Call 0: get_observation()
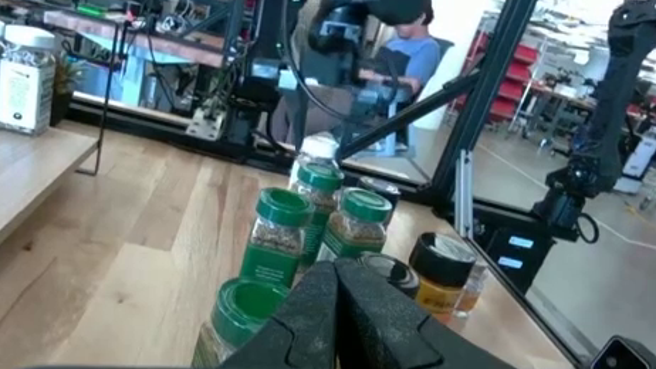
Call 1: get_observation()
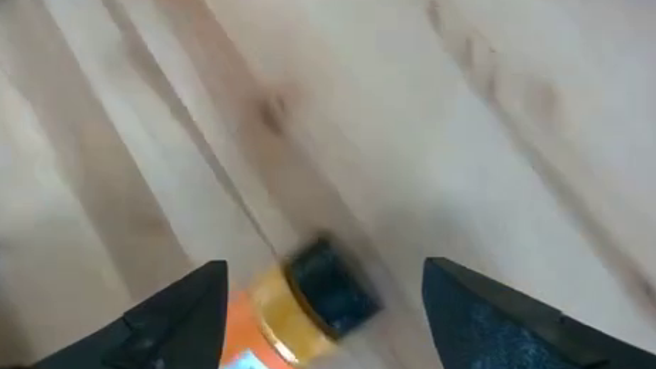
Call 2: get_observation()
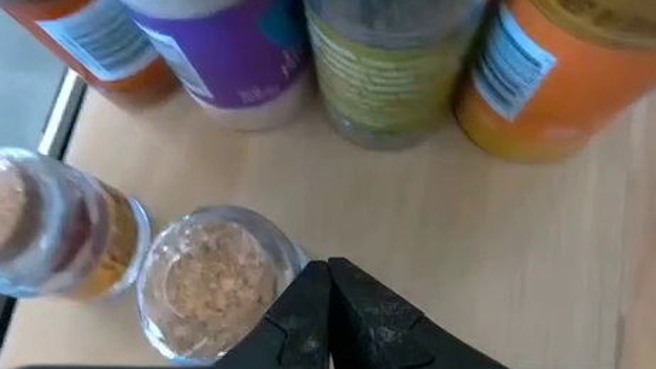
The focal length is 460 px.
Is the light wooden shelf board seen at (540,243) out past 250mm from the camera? nope
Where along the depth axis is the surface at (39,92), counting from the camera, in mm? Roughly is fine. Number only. 1150
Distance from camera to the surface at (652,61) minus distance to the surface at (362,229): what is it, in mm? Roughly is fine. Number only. -58
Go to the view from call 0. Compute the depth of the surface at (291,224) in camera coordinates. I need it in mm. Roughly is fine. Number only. 347
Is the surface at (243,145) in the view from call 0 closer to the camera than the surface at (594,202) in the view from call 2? nope
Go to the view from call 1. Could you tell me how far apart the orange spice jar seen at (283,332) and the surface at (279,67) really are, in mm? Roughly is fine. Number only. 142
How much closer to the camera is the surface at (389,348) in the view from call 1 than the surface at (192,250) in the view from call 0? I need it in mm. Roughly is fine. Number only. 223
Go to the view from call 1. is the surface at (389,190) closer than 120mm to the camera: nope
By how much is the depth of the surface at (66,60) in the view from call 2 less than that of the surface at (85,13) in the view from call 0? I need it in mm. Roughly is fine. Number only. 2068
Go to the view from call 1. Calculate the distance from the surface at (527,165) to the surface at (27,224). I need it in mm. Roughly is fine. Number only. 295
